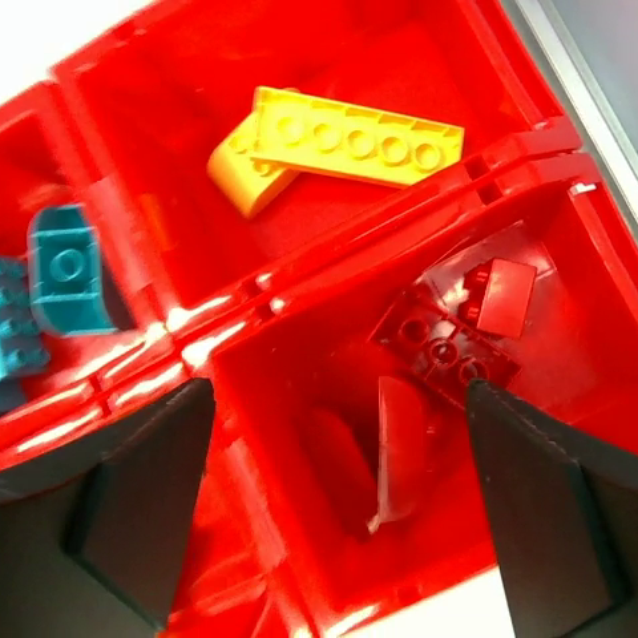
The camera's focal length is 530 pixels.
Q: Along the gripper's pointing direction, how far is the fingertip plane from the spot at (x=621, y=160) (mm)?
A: About 150 mm.
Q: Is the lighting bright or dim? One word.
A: Bright
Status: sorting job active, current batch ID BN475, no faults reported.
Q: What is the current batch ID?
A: The current batch ID is BN475.
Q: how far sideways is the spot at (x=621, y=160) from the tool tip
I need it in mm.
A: Best guess: 142 mm right.
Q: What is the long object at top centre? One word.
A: Brick
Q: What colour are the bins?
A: Bright red
